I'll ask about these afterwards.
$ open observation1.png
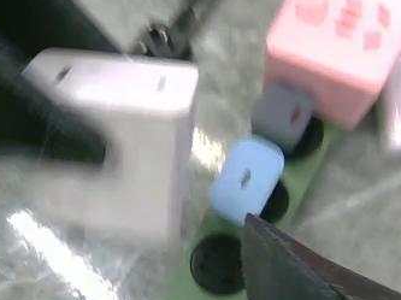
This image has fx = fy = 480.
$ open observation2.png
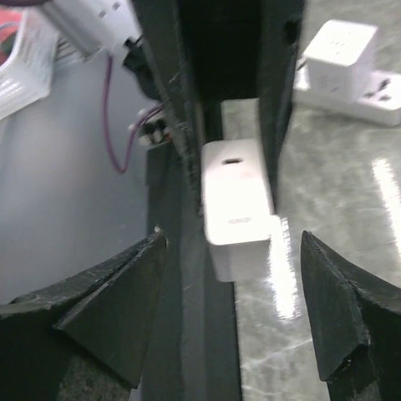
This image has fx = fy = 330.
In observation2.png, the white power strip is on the right.
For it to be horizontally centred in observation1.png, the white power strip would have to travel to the right.
